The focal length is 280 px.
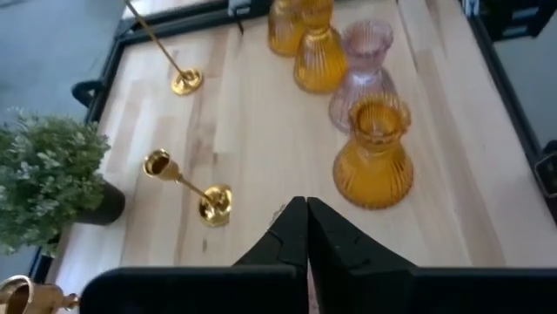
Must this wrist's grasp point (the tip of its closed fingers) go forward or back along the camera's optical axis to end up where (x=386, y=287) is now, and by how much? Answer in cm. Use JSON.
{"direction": "back", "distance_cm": 6.7}

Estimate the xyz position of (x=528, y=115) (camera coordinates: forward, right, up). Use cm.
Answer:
(39.8, 35.4, 6.3)

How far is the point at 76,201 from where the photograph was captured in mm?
347

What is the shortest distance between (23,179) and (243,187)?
0.246 m

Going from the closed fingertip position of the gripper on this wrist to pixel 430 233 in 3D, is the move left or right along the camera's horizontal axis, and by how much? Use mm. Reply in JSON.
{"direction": "right", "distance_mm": 110}

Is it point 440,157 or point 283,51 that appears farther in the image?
point 283,51

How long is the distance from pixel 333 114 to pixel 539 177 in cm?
28.1

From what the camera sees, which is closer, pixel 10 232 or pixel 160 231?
pixel 10 232

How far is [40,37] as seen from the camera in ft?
8.287

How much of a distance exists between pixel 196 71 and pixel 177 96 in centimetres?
6.4

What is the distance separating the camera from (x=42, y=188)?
31.7cm

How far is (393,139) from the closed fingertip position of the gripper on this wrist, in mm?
96

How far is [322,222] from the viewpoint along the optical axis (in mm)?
82

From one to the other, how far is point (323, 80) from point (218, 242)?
0.273 m

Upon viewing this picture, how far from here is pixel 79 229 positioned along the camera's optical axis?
0.481 metres

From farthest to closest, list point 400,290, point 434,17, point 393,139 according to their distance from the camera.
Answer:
point 434,17 > point 393,139 > point 400,290

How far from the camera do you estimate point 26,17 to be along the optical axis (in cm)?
273.6

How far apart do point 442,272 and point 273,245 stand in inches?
1.56

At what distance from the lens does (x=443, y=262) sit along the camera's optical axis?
0.696 feet

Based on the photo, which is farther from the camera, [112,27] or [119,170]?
[112,27]

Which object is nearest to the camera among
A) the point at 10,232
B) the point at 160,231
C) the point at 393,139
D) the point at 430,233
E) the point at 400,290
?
the point at 400,290

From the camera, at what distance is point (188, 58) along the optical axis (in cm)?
61.4

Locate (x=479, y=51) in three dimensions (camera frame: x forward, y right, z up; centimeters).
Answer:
(45.9, 32.8, 17.9)

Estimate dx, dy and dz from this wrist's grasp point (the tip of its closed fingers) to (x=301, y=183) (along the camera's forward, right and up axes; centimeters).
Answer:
(15.7, 0.9, -0.3)

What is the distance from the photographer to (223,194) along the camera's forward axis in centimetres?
43.6

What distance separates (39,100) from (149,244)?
95.21 inches

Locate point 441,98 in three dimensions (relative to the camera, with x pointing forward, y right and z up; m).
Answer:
(0.436, 0.250, 0.094)
